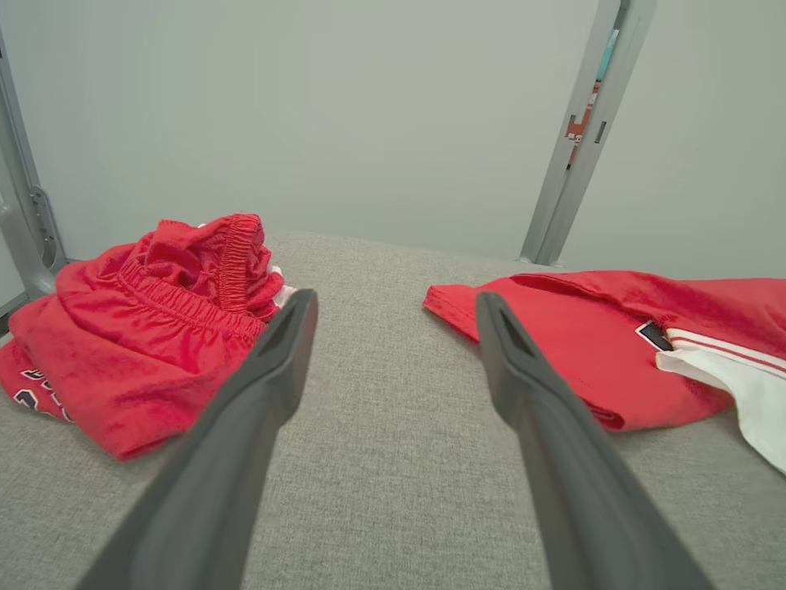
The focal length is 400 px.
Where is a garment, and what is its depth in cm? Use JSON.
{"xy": [119, 357], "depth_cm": 20.4}
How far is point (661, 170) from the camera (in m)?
0.66
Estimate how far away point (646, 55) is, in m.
0.59
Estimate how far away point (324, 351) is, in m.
0.28
